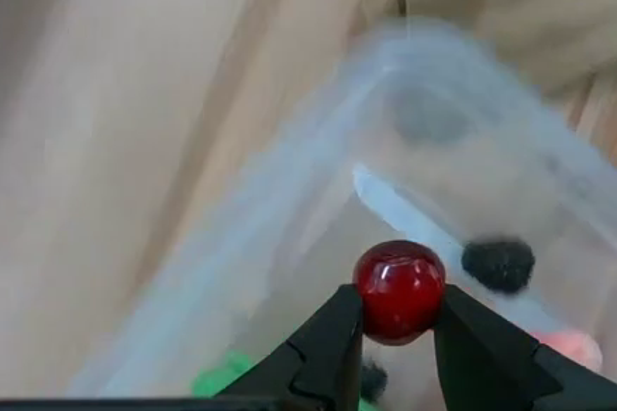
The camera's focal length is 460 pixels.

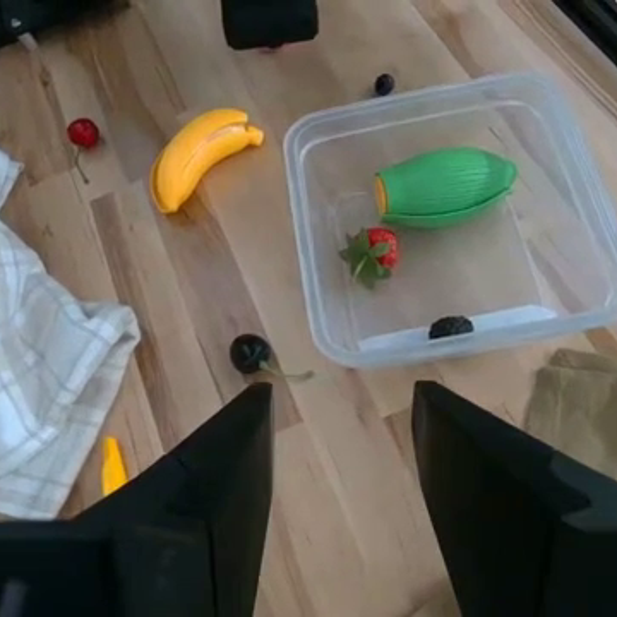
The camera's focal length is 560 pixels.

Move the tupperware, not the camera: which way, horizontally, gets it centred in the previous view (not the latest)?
left
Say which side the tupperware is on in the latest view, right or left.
right
